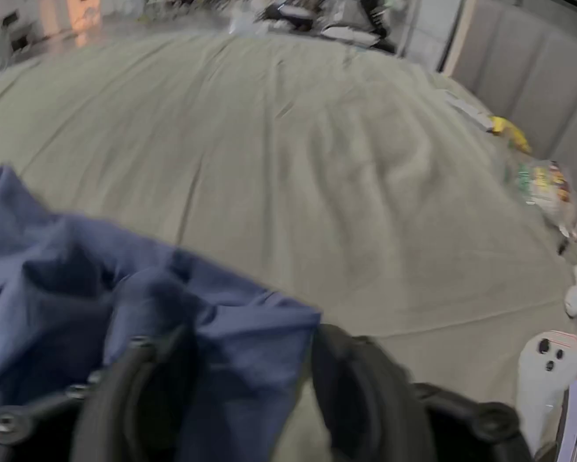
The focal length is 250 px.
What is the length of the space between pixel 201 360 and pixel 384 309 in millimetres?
113

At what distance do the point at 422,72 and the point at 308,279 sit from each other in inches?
30.03

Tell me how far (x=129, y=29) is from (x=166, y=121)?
195.39 inches

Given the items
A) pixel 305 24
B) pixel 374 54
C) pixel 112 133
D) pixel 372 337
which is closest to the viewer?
pixel 372 337

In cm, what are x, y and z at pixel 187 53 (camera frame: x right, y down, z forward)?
(-18.9, -35.6, 38.6)

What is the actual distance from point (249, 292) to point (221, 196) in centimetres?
7.8

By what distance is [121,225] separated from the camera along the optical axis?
0.15 m

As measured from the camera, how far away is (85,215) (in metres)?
0.14

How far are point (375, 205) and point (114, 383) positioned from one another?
0.672 feet

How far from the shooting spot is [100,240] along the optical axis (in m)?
0.13

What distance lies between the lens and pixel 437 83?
0.53 meters

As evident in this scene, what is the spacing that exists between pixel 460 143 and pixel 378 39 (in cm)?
226.2

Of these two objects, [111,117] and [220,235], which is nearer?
[220,235]

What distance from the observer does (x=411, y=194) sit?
22.1cm

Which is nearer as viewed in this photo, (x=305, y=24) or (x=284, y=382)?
(x=284, y=382)

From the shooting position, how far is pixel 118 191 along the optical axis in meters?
0.16

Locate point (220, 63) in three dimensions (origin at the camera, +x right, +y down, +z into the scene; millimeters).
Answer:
(-109, -291, 357)

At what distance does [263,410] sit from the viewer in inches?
4.13

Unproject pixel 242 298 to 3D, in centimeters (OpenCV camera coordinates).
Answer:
(-2.5, 3.9, 13.7)

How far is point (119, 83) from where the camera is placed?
0.922 ft

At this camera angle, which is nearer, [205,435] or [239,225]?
[205,435]

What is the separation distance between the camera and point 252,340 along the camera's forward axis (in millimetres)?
119

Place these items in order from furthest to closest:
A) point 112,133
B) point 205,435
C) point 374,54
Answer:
point 374,54, point 112,133, point 205,435
